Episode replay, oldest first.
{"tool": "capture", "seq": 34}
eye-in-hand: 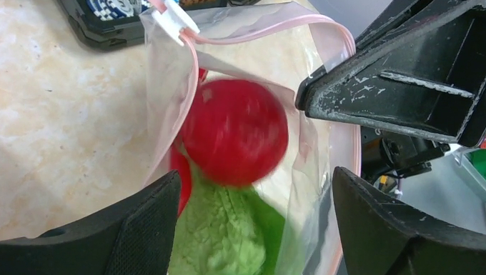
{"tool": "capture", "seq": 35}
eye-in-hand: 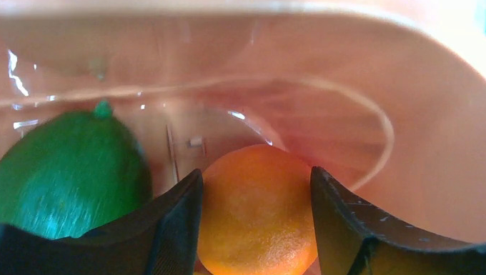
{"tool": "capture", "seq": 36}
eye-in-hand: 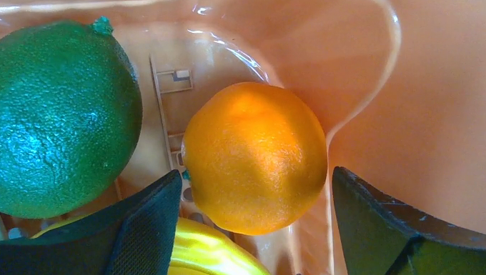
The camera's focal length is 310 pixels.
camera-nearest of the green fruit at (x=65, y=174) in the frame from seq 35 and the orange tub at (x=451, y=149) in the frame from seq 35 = orange tub
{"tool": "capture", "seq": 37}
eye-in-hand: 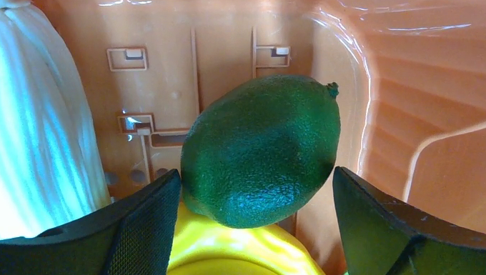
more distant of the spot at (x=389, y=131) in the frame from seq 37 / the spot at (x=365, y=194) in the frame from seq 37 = spot at (x=389, y=131) in the frame from seq 37
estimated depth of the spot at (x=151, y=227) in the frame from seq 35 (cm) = 7.9
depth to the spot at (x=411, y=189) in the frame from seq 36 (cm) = 11.5
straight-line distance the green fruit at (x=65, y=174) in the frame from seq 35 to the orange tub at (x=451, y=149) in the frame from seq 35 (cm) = 13.4
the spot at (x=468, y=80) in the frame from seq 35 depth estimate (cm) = 6.6
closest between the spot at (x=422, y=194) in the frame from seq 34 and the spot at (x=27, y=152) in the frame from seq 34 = spot at (x=27, y=152) in the frame from seq 34
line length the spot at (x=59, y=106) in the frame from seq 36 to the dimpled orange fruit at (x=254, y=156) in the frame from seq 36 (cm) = 7.3
